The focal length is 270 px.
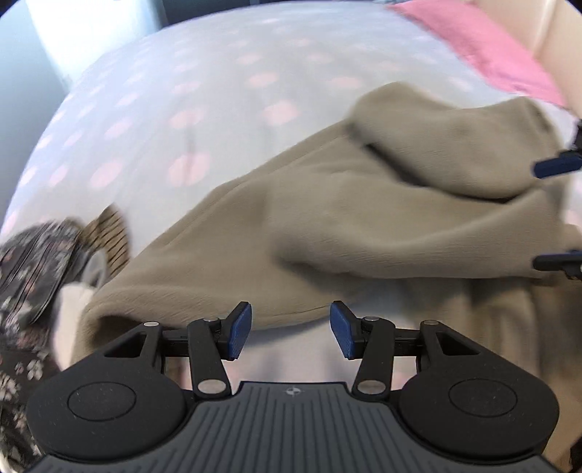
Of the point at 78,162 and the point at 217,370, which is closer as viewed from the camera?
the point at 217,370

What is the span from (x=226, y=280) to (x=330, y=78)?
48.4cm

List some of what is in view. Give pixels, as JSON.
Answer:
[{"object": "tan fleece garment", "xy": [364, 226]}]

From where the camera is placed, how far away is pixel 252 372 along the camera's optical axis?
24.5 cm

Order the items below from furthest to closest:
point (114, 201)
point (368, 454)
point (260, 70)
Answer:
point (260, 70) > point (114, 201) > point (368, 454)

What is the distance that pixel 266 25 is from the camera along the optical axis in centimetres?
71.0

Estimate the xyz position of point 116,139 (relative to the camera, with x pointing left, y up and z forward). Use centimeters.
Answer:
(35.7, 21.5, 43.5)

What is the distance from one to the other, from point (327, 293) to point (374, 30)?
0.944 metres

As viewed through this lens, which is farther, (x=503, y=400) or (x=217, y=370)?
(x=217, y=370)

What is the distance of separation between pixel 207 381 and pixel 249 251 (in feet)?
0.680

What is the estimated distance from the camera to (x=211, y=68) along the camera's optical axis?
0.544 m

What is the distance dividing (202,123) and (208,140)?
0.059 m

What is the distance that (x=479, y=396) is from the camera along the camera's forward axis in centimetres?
5.0

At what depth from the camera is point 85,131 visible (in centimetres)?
47.2

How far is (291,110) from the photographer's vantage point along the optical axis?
43.6cm

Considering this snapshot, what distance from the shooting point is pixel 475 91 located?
1.674 feet

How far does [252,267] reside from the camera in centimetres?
25.9

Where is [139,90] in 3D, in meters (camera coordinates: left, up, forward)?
(0.395, 0.399, 0.532)
